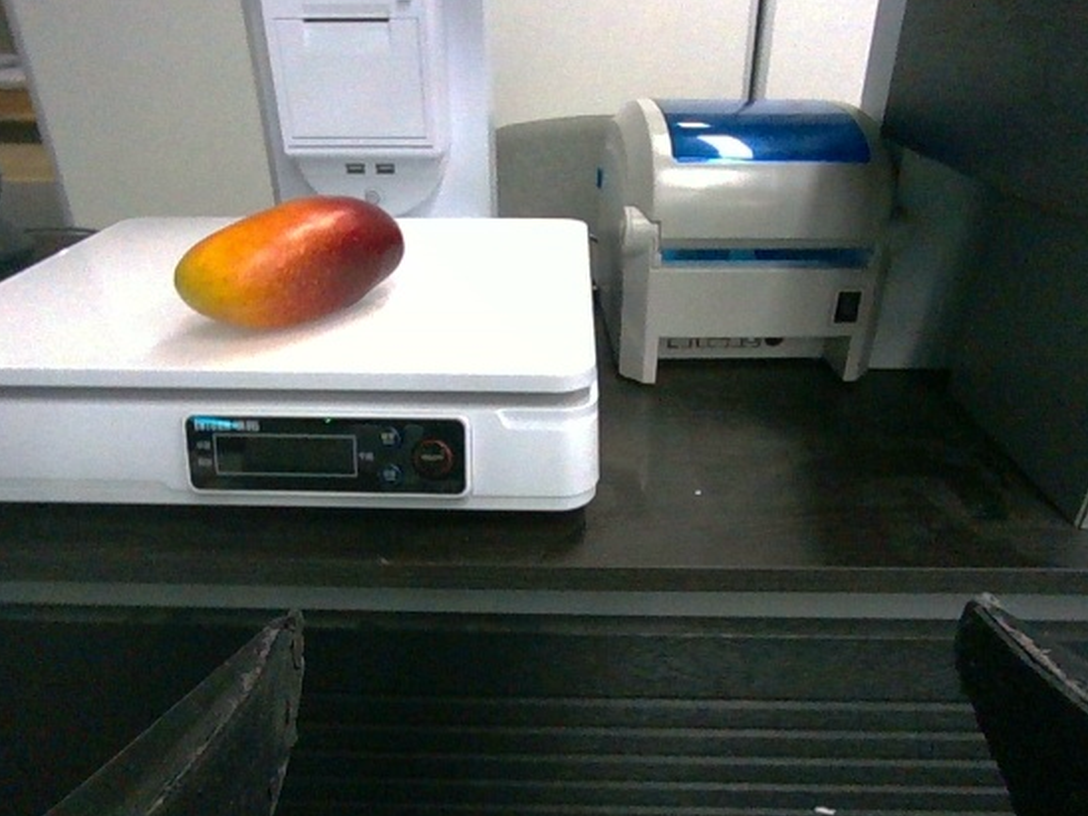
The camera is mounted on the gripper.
width across the mango: 0.06 metres
the mango overall length: 0.11 metres
